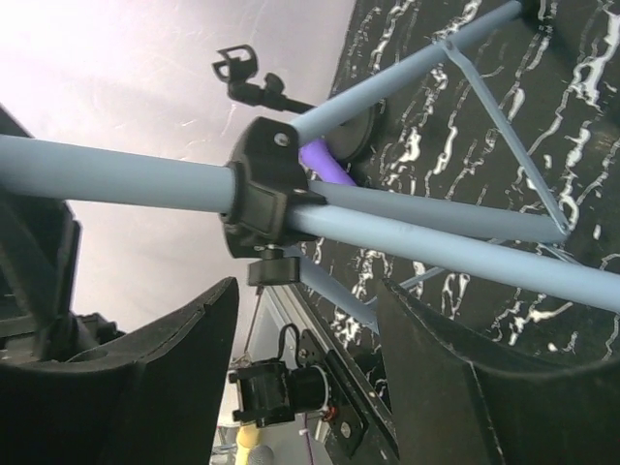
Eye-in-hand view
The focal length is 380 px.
**Depth of the purple microphone @ (325,163) from the viewer? Give it in centimetres.**
55.9

**How far is the marbled table @ (465,126) to the purple microphone @ (325,163)? Give it in centimetres.**
22.1

**What distance separates the marbled table @ (465,126) from the camera? Give it in centimetres.**
38.5

**What distance is the music stand @ (116,179) from the camera at? Give it in centimetres.**
13.1

**Checking: how far is the spot at pixel (250,64) from my camera right now? Give it in centimetres.**
47.3

